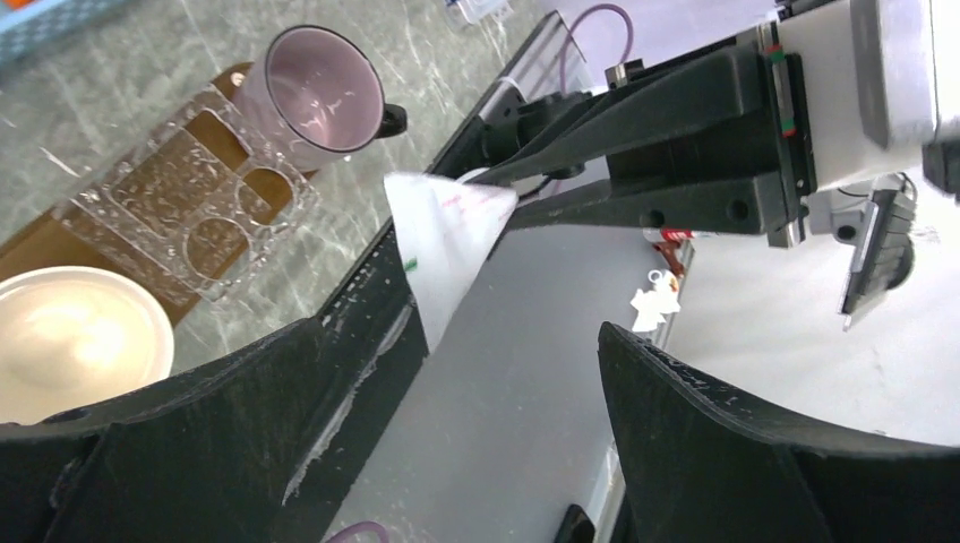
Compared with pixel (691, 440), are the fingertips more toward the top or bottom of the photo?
The fingertips are closer to the top edge than pixel (691, 440).
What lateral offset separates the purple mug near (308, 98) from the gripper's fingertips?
That's 14.1 centimeters to the left.
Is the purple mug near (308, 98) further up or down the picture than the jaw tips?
The purple mug near (308, 98) is further up in the picture.
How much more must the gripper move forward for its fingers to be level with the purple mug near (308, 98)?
Roughly 29.4 centimeters.
